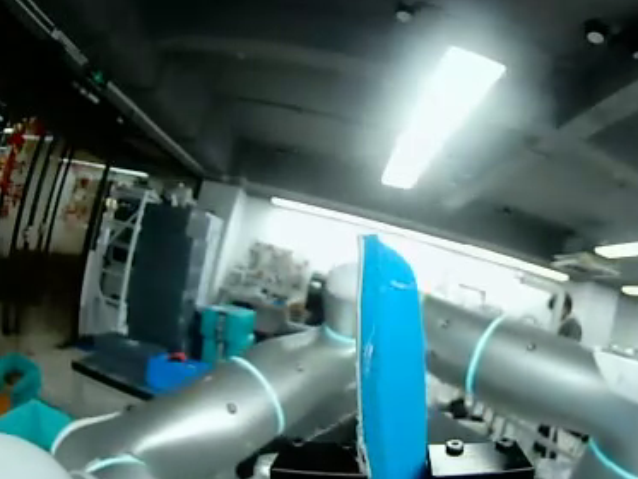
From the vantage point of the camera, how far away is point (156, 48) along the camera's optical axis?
3085mm

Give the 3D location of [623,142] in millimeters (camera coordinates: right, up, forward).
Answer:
(2420, 908, 2127)

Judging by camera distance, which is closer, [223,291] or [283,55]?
[283,55]

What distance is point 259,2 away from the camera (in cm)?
241.3

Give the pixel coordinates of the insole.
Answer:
(392, 373)

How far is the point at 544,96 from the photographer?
2208 mm

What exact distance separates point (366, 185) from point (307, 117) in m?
1.386

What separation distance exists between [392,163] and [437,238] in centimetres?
195.5

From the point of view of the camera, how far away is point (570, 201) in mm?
3347

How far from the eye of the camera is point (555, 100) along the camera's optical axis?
2.159 metres

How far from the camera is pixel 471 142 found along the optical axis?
10.484 feet

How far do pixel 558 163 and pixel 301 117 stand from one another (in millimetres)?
2749

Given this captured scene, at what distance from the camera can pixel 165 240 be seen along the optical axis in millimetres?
1843

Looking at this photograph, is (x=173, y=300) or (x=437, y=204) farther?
(x=437, y=204)

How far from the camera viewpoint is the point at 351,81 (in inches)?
118.68

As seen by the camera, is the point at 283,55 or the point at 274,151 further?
the point at 274,151

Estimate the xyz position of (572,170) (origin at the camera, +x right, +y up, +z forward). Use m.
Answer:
(2.328, 0.734, 2.768)

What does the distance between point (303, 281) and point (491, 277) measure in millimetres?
2597
